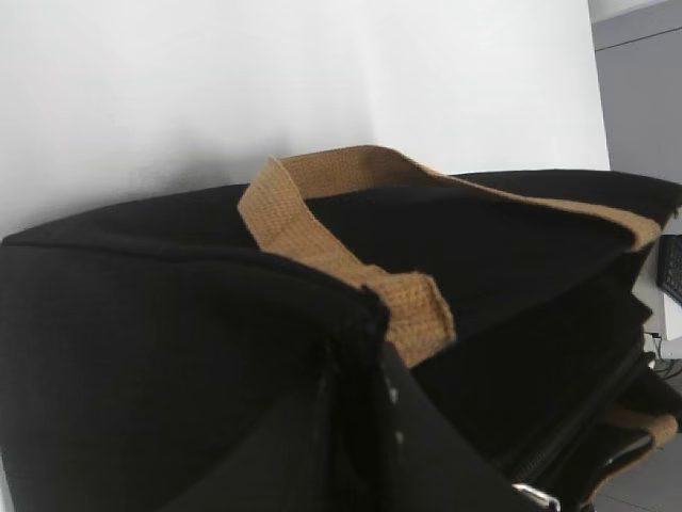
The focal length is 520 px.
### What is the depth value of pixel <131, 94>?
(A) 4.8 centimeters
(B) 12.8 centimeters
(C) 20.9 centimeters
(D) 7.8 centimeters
C

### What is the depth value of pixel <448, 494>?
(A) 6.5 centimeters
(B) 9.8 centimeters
A

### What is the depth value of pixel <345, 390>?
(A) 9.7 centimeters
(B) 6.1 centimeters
A

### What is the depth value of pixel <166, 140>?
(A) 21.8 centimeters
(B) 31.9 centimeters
A

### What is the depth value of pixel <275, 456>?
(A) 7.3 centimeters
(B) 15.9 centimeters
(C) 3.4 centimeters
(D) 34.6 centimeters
A

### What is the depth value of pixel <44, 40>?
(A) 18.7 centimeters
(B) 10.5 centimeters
A

